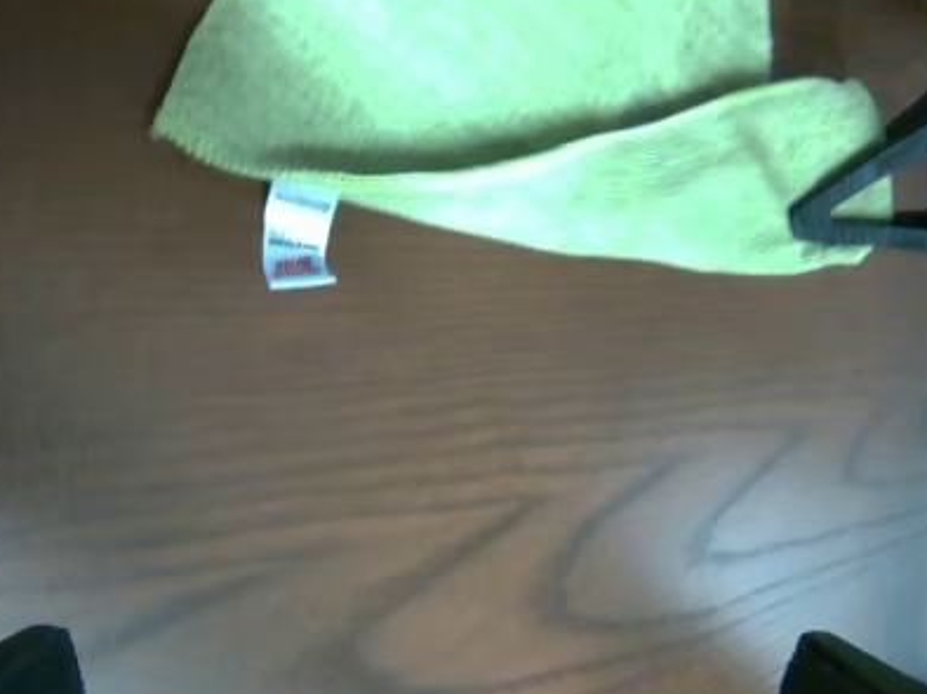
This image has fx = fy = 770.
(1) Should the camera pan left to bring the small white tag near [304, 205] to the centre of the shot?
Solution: Yes.
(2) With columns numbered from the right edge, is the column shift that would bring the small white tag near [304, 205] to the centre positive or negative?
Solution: Negative.
